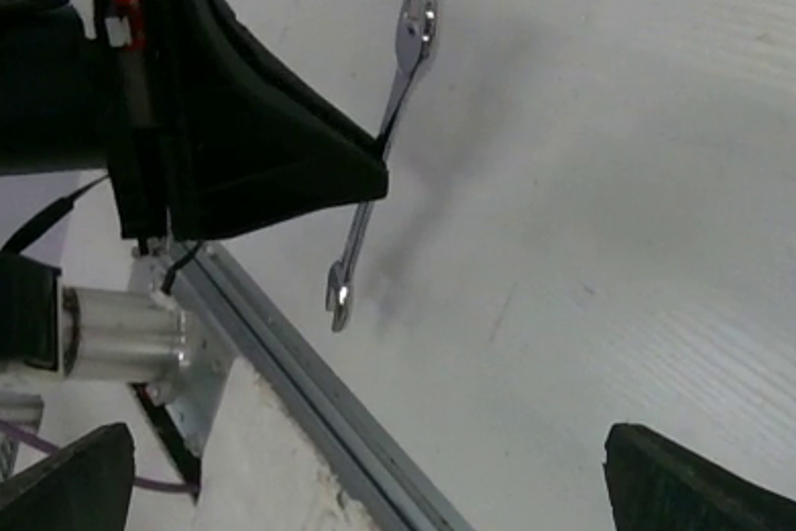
Depth of the small wrench from the viewer? The small wrench has a depth from the camera of 15.2 inches.
Horizontal alignment with the small wrench requires moving which way, left or right? In this image, the small wrench sits on the gripper's right.
